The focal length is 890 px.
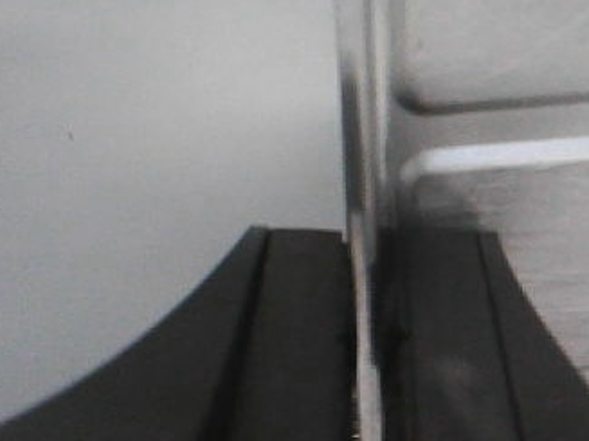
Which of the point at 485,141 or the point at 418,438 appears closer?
the point at 418,438

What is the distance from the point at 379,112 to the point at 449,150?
1.1 cm

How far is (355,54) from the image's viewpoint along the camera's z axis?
0.10 m

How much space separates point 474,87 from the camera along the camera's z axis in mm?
109

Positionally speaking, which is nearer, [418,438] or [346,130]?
[418,438]

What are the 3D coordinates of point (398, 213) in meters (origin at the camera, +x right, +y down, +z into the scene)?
(0.013, -0.001, 0.112)

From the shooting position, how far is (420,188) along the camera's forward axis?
112 mm

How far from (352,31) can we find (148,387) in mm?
48

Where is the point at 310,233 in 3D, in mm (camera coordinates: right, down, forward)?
(2, 2, 111)

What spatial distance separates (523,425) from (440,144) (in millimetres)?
46

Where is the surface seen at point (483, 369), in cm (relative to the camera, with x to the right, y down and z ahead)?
(1.7, 1.3, 8.2)

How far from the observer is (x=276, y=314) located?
0.10 metres

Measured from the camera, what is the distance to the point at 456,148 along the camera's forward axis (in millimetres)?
112

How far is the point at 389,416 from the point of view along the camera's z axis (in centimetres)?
9.2

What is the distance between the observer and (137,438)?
0.07m

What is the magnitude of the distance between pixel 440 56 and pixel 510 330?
0.04 metres

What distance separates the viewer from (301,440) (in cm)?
7.9

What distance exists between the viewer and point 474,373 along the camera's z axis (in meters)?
0.08

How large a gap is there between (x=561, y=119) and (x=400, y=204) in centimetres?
2.4
